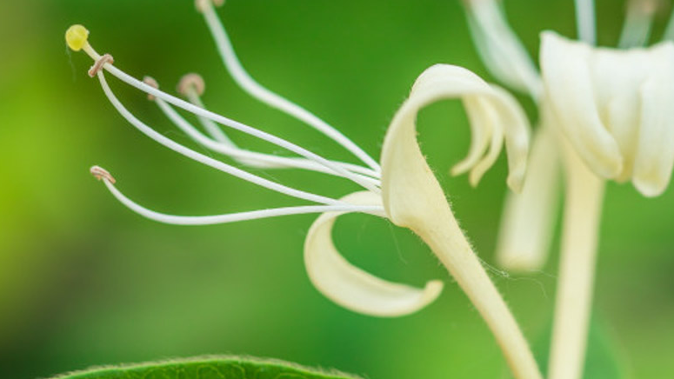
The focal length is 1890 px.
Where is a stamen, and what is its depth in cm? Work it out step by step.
Position in the image: (233, 123)
Edges: (84, 48), (377, 179)
Size in the image = √((377 − 84)² + (179 − 48)²) = 321 px
Real size ≈ 2.3 cm
Depth = focal length × real size / size in the image = 1890 × 2.3 / 321 = 13.5 cm
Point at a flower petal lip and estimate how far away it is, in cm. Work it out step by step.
Position in the image: (483, 140)
Edges: (382, 193), (507, 94)
Size in the image = √((507 − 382)² + (193 − 94)²) = 159 px
Real size ≈ 1.1 cm
Depth = focal length × real size / size in the image = 1890 × 1.1 / 159 = 13.1 cm
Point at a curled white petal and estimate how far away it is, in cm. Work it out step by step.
Position in the image: (618, 107)
Edges: (548, 32), (673, 169)
Size in the image = √((673 − 548)² + (169 − 32)²) = 185 px
Real size ≈ 1.2 cm
Depth = focal length × real size / size in the image = 1890 × 1.2 / 185 = 12.3 cm
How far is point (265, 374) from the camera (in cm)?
11.6
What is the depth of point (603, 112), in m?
0.125
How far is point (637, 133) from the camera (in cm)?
12.4
